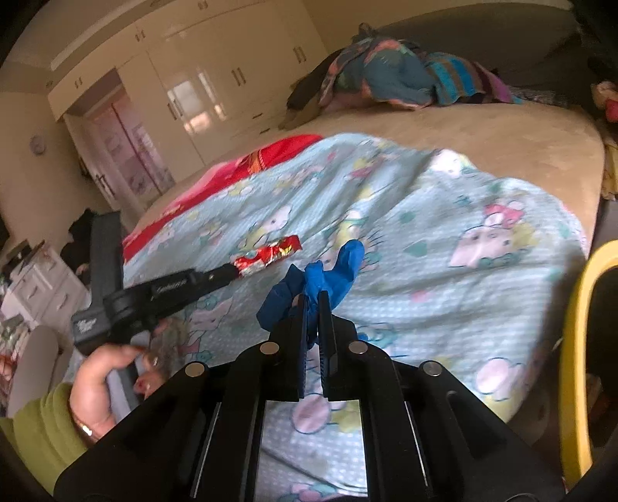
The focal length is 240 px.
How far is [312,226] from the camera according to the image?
1.155 feet

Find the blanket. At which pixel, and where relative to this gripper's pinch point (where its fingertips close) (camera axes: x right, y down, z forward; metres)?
[444,247], offset (0.139, -0.035, 0.088)

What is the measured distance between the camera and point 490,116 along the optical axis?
20.33 inches

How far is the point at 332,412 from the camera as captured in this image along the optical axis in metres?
0.14

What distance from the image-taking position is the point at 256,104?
92.93 inches

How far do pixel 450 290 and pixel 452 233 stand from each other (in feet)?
0.25

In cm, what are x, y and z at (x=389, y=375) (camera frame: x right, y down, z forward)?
(2.5, 4.0, 6.2)

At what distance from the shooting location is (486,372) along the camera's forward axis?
4.53 inches

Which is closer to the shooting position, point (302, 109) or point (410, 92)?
point (410, 92)

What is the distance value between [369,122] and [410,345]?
0.92 metres

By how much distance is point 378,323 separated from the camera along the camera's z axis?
189 mm

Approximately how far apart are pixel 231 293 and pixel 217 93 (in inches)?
106.45

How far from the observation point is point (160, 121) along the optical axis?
1.98 metres

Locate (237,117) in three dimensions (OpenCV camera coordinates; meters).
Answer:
(-0.820, -1.471, 2.347)

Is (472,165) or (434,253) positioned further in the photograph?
(472,165)

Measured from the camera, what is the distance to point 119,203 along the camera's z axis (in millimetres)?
2239

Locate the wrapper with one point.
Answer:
(270, 257)

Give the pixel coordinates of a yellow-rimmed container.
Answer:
(576, 348)

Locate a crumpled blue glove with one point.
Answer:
(321, 280)

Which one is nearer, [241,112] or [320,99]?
[320,99]

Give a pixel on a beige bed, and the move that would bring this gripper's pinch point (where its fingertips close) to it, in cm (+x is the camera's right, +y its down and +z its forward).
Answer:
(483,131), offset (45.7, -33.7, 31.7)

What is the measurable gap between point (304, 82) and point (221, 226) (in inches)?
54.55
